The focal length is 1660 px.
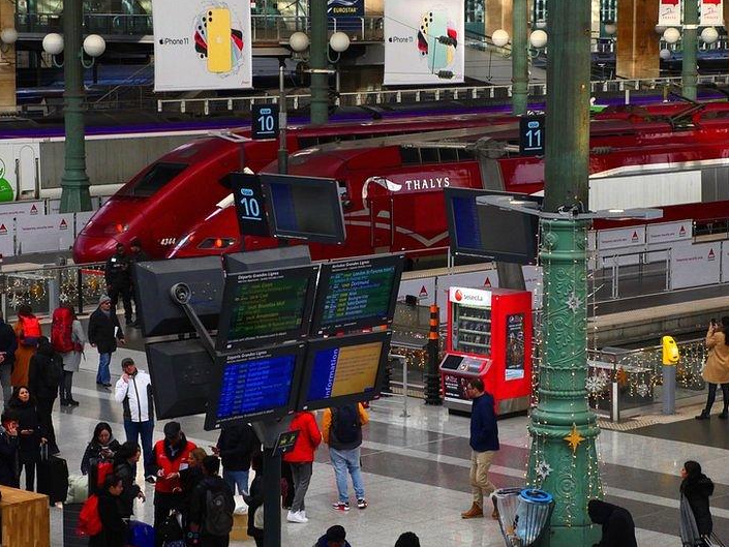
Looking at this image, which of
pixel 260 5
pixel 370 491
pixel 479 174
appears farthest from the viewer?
pixel 260 5

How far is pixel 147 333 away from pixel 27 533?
401cm

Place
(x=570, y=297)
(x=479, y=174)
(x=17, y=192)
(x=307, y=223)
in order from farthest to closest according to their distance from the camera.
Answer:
(x=17, y=192), (x=479, y=174), (x=307, y=223), (x=570, y=297)

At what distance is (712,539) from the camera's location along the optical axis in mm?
14219

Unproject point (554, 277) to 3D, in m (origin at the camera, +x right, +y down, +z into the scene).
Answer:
(1.68, 0.04, 14.69)

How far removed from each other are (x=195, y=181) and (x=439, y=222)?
496 centimetres

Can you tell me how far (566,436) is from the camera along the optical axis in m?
14.7

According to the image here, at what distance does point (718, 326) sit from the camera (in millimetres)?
21172

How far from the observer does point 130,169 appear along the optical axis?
42972 mm

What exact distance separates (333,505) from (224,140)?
59.9 ft

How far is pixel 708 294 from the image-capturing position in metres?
30.6

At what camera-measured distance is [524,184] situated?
117 ft

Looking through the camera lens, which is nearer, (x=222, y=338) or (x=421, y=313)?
(x=222, y=338)

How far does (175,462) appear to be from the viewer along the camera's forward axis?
14.7 meters

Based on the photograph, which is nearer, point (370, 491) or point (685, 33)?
point (370, 491)

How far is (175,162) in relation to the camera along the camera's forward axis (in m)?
33.6

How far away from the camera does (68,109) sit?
1466 inches

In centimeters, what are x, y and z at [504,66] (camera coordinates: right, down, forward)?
(582, -862, 6932)

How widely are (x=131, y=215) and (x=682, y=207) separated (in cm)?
1361

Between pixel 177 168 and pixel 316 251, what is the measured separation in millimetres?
3825

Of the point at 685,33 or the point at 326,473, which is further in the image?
the point at 685,33

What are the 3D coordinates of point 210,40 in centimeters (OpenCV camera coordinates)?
(-283, -428, 3050)

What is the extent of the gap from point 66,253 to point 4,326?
15922 millimetres
